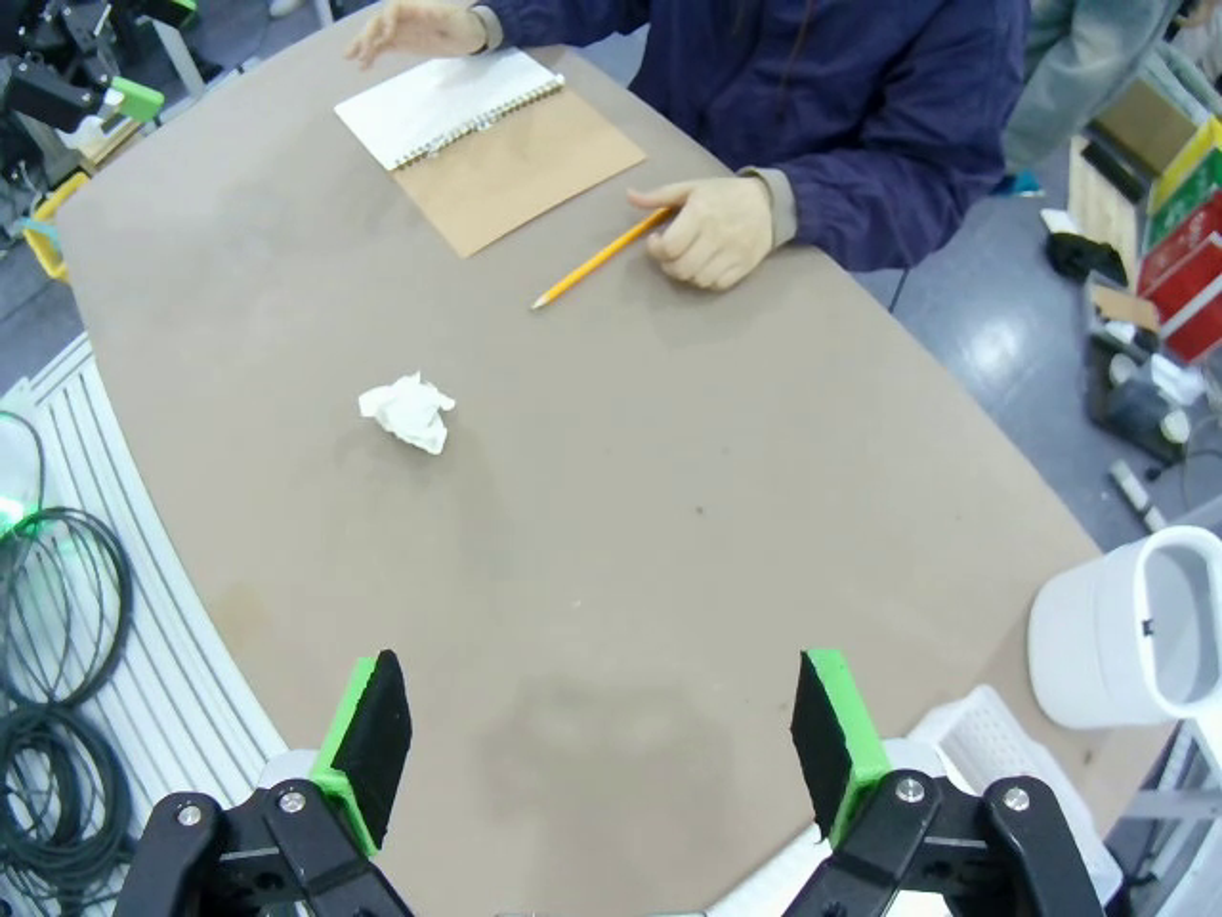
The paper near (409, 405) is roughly 59 millimeters across.
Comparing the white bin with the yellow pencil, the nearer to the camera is the white bin.
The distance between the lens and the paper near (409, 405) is 489 millimeters.
